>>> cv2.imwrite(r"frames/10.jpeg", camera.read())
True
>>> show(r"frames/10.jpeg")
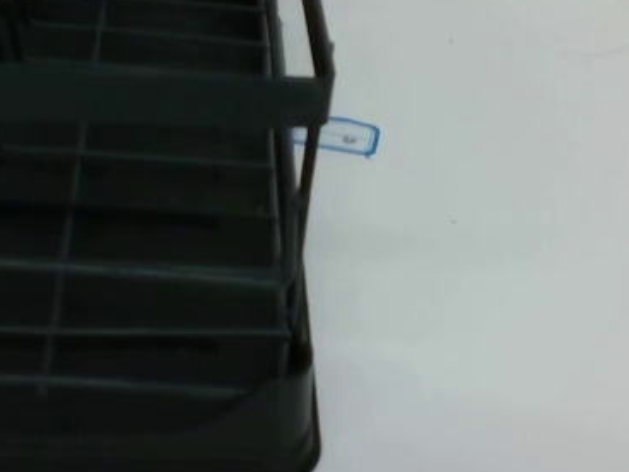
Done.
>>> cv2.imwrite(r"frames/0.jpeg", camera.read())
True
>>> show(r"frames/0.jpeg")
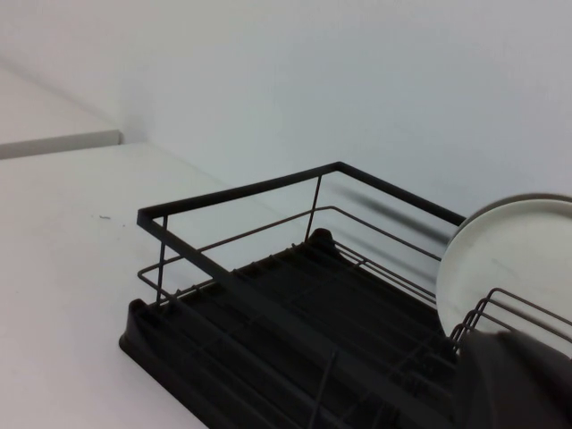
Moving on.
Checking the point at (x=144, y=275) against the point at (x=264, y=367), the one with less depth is the point at (x=264, y=367).
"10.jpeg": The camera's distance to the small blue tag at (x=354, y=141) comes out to 41.7 cm.
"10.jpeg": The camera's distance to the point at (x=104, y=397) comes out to 27.5 cm.
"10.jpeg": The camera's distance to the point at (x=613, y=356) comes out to 34.9 cm.
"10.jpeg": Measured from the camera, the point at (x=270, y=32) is 41.5 cm away.
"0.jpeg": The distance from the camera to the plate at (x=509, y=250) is 51.6 cm.
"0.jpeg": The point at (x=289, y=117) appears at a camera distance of 69.0 cm.
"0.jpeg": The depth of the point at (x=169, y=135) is 82.4 cm.
